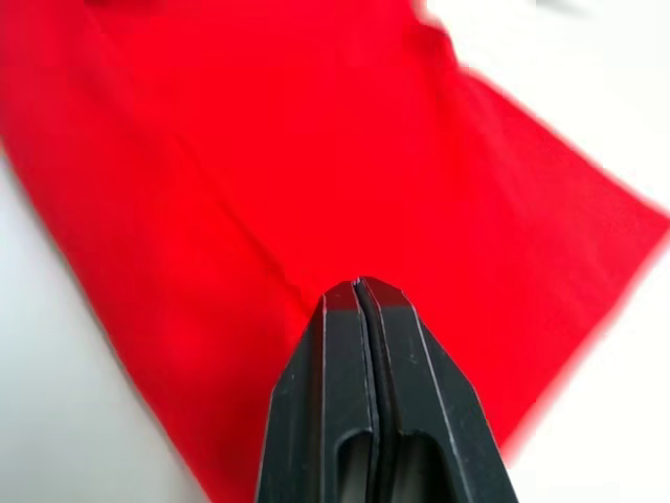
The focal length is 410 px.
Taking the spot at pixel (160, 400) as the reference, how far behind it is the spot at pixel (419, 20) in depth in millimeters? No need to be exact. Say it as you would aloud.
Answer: one hundred thirty-three millimetres
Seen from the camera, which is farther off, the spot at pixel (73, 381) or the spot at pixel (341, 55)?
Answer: the spot at pixel (341, 55)
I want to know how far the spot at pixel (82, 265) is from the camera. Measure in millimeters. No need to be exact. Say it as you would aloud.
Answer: one hundred twenty millimetres
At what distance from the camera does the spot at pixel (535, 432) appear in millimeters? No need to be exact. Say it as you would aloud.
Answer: one hundred fifteen millimetres
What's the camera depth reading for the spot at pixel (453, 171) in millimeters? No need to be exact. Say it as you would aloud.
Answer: one hundred seventy-four millimetres
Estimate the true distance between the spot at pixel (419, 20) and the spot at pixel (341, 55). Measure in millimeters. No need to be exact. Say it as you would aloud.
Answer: sixty-seven millimetres
